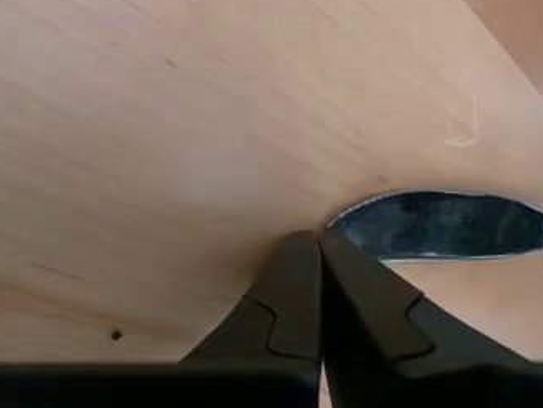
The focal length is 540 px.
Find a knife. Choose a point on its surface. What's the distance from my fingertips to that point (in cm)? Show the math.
Where the fingertips would meet: at (312, 255), depth ≈ 11.0 cm
Knife: at (418, 223), depth ≈ 13.2 cm
Ahead = object depth − fingertip depth = 13.2 − 11.0 = 2.2 cm
Right of the fingertips ≈ 2.8 cm
Down from the fingertips ≈ -0.4 cm
Distance = √(ahead² + right² + down²) = √(2.2² + 2.8² + (-0.4)²) = 3.6 cm
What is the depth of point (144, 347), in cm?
8.7
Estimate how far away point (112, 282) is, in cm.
8.1
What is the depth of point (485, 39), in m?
0.139
